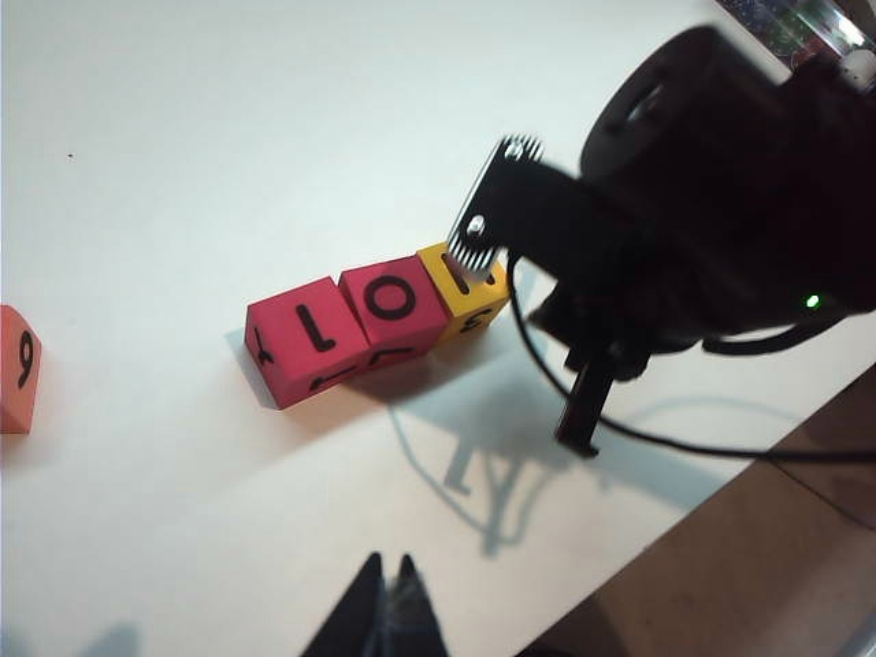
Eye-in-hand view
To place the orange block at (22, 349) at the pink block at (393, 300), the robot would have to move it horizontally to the right in the image.
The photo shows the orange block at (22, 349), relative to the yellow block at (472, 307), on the left.
